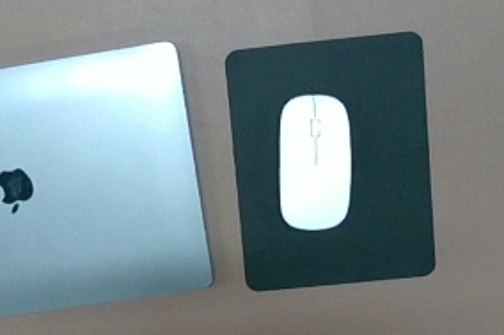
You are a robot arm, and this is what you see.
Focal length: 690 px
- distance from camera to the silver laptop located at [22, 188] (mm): 583
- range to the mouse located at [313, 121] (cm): 58
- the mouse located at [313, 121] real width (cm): 6
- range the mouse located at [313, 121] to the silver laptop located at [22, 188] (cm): 25
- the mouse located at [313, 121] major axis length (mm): 114
